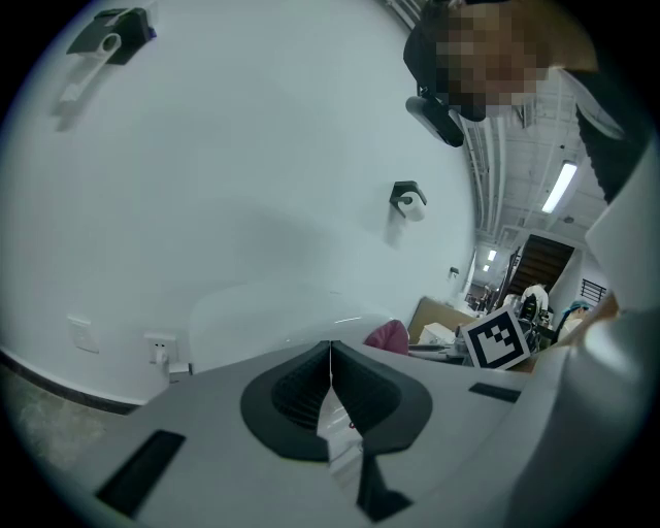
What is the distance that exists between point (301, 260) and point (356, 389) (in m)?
0.39

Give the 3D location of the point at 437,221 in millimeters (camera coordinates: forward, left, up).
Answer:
(1028, -837, 332)

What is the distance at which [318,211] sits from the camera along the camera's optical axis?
43.4 centimetres

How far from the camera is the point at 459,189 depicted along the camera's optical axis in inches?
51.73

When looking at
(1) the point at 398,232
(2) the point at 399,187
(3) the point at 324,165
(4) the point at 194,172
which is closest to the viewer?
(4) the point at 194,172

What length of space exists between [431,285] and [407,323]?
0.45 metres

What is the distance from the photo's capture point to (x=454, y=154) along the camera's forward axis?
41.79 inches

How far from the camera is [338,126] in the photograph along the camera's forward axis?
387 millimetres

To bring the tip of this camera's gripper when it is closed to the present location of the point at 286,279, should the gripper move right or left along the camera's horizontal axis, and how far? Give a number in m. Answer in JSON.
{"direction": "left", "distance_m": 0.126}

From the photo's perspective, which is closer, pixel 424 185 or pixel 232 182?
pixel 232 182

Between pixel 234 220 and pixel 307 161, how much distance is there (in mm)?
243

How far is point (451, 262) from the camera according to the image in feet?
5.44

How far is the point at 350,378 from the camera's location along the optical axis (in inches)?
3.17

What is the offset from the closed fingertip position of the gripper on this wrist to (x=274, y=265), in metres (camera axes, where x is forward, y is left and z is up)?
(0.290, 0.149, 0.051)

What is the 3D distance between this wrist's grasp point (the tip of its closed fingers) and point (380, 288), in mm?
674

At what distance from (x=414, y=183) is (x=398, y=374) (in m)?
0.69

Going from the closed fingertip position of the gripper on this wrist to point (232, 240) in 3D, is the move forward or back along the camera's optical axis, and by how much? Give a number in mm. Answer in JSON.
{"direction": "forward", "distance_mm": 212}

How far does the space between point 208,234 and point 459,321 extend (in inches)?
58.27

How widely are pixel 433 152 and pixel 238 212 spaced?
3.911 ft

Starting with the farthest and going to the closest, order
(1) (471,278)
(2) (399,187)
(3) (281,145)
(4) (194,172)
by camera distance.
1. (1) (471,278)
2. (2) (399,187)
3. (3) (281,145)
4. (4) (194,172)

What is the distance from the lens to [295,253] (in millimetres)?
427

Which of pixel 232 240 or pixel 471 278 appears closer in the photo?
pixel 232 240

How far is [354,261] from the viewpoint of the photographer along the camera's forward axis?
1.888 feet

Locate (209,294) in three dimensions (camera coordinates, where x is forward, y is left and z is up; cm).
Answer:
(31.5, 28.0, -7.1)

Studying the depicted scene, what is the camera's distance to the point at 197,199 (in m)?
0.26

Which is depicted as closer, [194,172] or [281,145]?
[194,172]

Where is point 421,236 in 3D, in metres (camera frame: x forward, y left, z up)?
(0.890, -0.585, 0.176)
